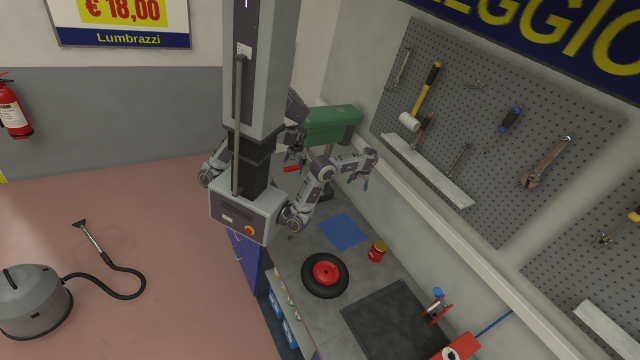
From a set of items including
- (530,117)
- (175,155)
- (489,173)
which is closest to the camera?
(530,117)

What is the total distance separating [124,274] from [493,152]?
8.446 feet

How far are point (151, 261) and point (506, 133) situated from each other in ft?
8.39

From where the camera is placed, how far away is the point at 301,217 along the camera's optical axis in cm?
120.4

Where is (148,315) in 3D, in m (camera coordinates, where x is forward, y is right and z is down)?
(2.091, -1.209, 0.955)

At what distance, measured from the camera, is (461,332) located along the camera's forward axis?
4.867ft

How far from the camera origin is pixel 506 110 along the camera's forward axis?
1.00 m

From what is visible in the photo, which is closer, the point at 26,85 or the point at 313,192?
the point at 313,192

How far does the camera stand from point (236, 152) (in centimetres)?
98.3

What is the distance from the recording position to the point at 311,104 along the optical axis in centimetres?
232.8

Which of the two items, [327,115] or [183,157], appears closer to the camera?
[327,115]

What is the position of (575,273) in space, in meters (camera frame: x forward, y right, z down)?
(1.000, 0.862, 0.315)

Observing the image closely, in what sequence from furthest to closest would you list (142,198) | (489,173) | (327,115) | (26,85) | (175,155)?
(175,155)
(142,198)
(26,85)
(327,115)
(489,173)

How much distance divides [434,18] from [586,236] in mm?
1005

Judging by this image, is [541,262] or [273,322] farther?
[273,322]

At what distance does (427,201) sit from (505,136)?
0.51 meters

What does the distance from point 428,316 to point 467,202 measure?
2.218 feet

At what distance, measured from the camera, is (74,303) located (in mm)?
2050

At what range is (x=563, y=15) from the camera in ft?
3.02

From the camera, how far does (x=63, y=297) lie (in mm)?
1892

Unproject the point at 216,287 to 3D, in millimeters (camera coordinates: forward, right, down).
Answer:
(2340, -817, 848)

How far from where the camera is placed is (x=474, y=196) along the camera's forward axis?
49.50 inches

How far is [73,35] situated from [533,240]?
123.47 inches
